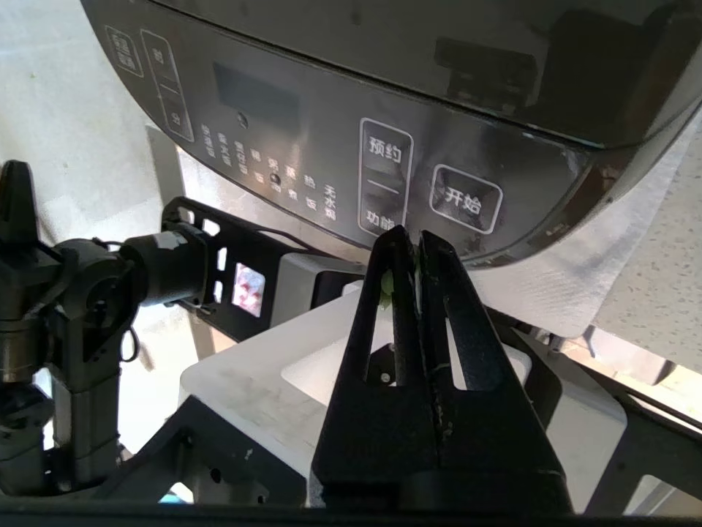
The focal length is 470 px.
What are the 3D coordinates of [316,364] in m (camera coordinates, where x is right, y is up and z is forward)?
(-0.024, -0.070, 0.327)

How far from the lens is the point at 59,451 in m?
0.540

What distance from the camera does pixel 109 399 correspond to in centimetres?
54.6

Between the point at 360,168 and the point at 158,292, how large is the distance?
1.482ft

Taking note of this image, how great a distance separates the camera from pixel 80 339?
1.621 feet

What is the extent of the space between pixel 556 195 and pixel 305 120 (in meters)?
0.086

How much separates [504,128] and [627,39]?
33 millimetres

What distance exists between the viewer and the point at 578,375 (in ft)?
1.253

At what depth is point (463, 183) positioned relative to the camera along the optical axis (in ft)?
0.448

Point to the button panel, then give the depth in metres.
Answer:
[382, 176], 0.154 metres

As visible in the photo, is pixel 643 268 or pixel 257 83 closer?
pixel 257 83

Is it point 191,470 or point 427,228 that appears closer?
point 427,228

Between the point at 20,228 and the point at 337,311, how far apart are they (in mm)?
295

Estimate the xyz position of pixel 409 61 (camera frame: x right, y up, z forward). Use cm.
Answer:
(1.6, 5.4, 12.5)

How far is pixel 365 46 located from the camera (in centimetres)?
13.1

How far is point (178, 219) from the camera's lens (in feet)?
2.044

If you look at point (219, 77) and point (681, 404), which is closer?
point (219, 77)

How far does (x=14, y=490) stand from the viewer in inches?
19.39
